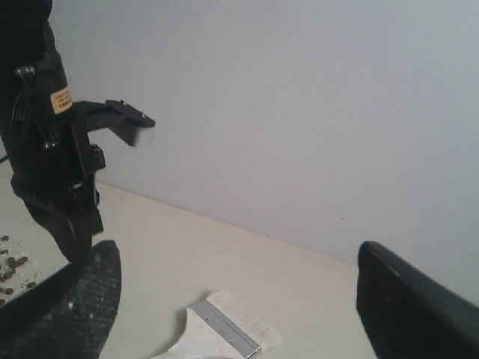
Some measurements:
[request] The gripper needs to line up with the brush; what side-to-side move does that take? Tell me briefly.
[reply] Maybe 1.7 cm to the left.
[request] I'd like to know the vertical offset, gripper frame, from my fingers' line to the brush. Answer in a sentence.
[reply] Move 27.4 cm down.
[request] Along the approach vector, what's the offset from the TCP to the brush? Tell me briefly.
[reply] Approx. 25.1 cm.
